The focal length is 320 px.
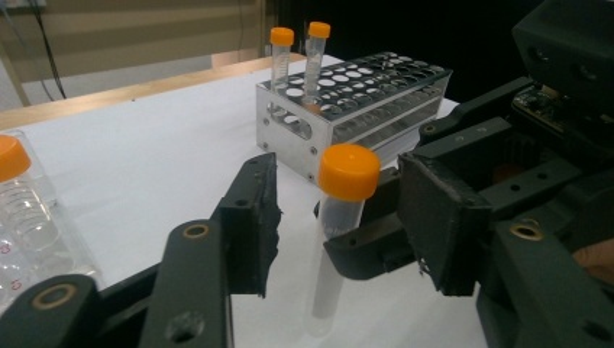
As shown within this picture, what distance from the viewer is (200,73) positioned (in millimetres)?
579

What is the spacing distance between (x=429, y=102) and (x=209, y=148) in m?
0.277

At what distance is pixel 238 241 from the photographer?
7.8cm

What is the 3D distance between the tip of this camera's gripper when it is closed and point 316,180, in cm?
19.7

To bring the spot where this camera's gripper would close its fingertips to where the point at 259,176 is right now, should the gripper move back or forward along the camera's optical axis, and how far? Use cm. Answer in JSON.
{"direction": "back", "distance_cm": 2.0}

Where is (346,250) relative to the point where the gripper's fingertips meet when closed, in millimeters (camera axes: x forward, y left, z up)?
(2, -5, -25)

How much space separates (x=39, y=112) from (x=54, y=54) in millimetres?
1110

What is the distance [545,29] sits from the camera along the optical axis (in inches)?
4.24

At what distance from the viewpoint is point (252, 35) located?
173.7 centimetres

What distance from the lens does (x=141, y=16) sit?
137.4cm

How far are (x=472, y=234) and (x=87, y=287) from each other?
0.077m

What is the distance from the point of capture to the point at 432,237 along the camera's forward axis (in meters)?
0.076

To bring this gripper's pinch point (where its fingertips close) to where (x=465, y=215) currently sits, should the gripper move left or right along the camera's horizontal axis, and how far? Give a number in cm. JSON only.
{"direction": "right", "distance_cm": 2.4}

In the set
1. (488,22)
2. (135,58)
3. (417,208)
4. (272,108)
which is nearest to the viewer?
(417,208)

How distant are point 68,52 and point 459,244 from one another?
1640 millimetres

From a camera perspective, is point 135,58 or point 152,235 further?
point 135,58

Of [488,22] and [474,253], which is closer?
[474,253]

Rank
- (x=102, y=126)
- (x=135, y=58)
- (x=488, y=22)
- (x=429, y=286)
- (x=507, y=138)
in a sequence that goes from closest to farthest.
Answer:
1. (x=507, y=138)
2. (x=429, y=286)
3. (x=102, y=126)
4. (x=488, y=22)
5. (x=135, y=58)

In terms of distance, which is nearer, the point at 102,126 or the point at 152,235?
the point at 152,235

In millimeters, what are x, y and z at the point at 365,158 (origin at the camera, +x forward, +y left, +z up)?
(115, -21, 6)

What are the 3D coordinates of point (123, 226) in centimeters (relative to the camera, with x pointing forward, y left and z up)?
(24.9, 14.6, -4.2)

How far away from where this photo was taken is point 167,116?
398 mm

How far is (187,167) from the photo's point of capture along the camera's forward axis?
0.318 m

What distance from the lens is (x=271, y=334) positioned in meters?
0.194

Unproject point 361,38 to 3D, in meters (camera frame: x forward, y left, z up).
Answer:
(1.309, -0.227, 0.565)

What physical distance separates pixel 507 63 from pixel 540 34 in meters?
0.997

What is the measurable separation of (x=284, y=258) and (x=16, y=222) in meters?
0.158
